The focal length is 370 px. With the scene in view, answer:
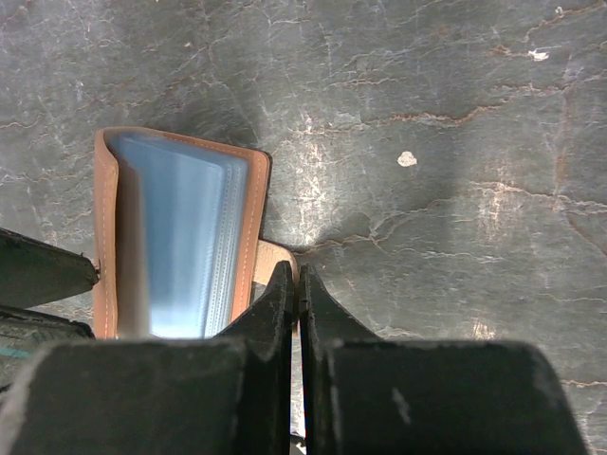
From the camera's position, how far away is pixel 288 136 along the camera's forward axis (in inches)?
6.45

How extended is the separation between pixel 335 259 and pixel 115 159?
10.6 centimetres

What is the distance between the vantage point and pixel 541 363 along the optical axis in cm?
3.4

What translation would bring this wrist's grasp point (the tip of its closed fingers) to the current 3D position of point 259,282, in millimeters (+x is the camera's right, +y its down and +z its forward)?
(-19, 9, 34)

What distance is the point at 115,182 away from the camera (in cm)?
16.1

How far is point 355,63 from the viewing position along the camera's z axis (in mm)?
148

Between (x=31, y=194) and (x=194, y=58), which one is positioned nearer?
(x=194, y=58)

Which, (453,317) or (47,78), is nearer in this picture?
(453,317)

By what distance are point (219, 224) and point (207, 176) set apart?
0.86 inches

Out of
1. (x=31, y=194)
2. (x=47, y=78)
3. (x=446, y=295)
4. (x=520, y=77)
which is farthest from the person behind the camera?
(x=31, y=194)

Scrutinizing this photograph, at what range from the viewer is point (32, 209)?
0.231 m

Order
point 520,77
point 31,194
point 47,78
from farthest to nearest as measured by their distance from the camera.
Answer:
1. point 31,194
2. point 47,78
3. point 520,77

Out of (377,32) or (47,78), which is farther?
(47,78)

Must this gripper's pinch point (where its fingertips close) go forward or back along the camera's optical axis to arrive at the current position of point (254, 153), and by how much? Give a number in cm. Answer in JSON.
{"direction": "forward", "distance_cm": 1.9}

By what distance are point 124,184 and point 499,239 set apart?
161mm

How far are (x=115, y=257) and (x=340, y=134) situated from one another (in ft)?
0.391

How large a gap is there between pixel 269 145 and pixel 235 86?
0.031 meters

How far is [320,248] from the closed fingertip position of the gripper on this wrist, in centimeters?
2.5

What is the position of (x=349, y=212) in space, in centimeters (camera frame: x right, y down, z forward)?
(2.1, -0.7, 16.2)

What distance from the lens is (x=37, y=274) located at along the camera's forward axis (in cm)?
13.7

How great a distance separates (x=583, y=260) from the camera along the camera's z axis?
13.6 cm

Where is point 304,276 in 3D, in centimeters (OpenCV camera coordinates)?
(0.1, 1.6, 12.8)

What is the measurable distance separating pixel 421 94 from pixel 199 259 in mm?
116

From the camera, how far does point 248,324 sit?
0.287ft

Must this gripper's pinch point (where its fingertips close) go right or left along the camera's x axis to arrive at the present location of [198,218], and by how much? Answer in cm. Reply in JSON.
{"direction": "left", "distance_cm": 4.3}

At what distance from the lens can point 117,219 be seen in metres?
0.173

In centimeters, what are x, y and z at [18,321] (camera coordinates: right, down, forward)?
(-8.1, 2.7, 10.5)
